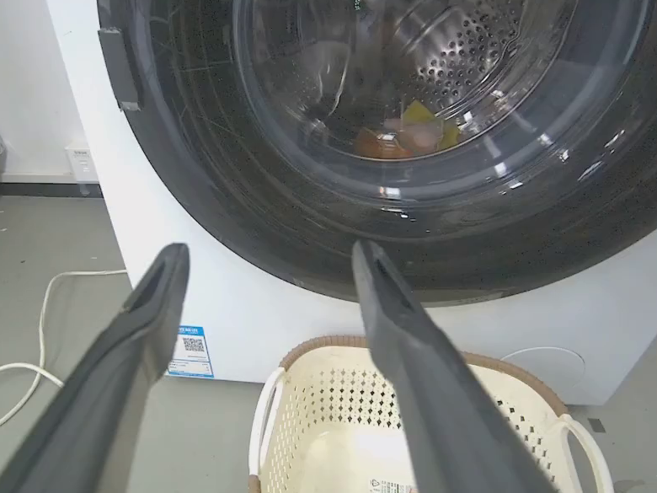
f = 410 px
Input: What margin of depth does the spot at <280, 408> have over the glossy black washing machine door located at <211, 147>? Report lengths in cm. Answer in JSON.
Output: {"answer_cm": 11.3}
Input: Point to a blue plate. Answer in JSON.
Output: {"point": null}
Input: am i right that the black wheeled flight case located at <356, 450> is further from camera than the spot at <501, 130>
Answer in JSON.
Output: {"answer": null}
Input: The spot at <554, 450> is it farther from camera than the spot at <592, 377>? Answer in JSON.
Output: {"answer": false}
Input: does the camera sit more than 100 centimeters from the spot at <344, 336>
Answer in JSON.
Output: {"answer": false}
